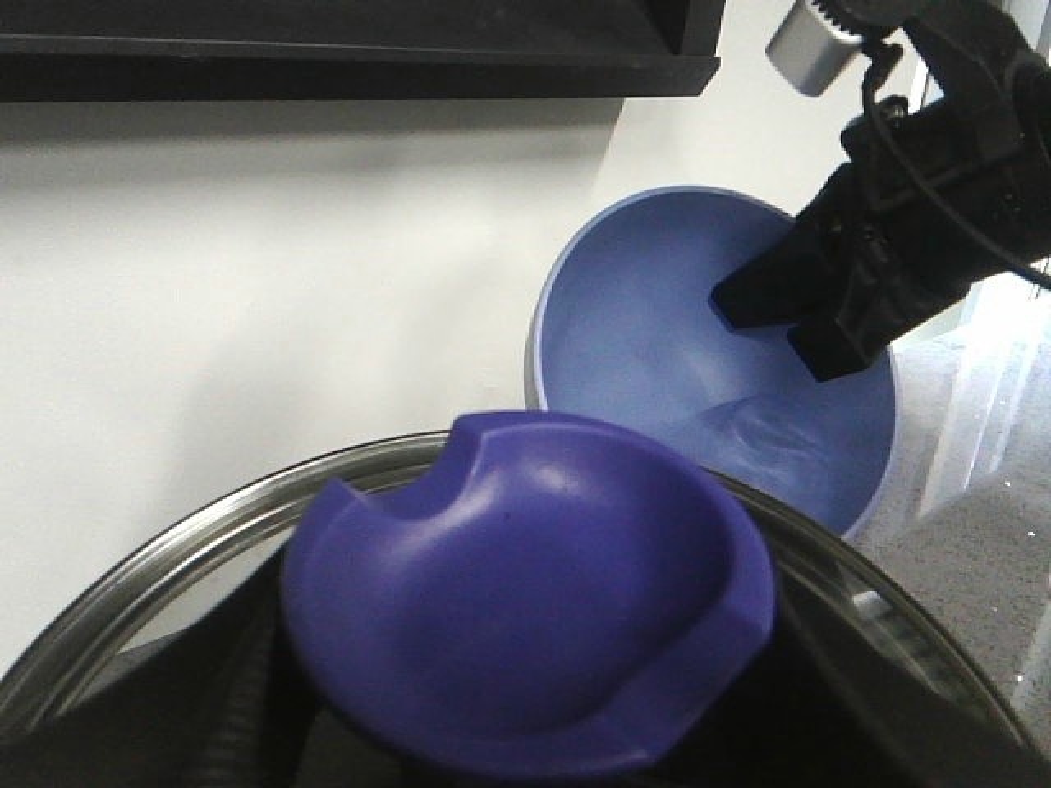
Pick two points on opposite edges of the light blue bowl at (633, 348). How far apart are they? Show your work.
Real span ≈ 15.2 cm
Edge pixels: (556, 266), (896, 408)
Apparent span = √((896 − 556)² + (408 − 266)²) = 368 px
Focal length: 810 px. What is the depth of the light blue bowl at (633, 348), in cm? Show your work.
Depth = focal length × real span ÷ apparent span = 810 × 15.2 ÷ 368 = 33.5 cm
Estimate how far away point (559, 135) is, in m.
0.538
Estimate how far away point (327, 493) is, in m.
0.111
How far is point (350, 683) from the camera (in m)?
0.087
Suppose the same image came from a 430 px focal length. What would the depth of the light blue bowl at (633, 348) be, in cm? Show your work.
Depth = focal length × real span ÷ apparent span = 430 × 15.2 ÷ 368 = 17.8 cm
